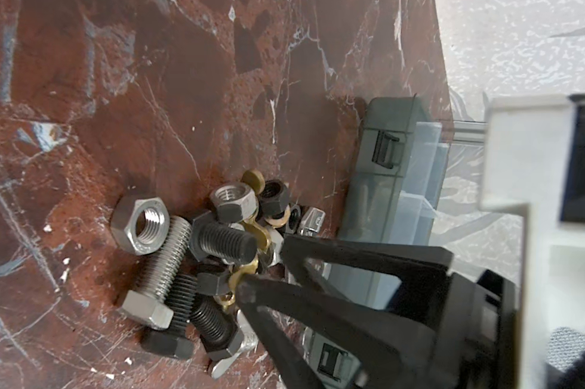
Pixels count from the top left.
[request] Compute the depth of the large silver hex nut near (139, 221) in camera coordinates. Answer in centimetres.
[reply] Around 18.7cm.
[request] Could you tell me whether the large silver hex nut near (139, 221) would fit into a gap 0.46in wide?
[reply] No
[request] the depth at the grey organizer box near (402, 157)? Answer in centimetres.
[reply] I'd say 36.2cm.
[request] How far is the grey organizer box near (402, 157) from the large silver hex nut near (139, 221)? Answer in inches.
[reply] Best guess: 10.5in.
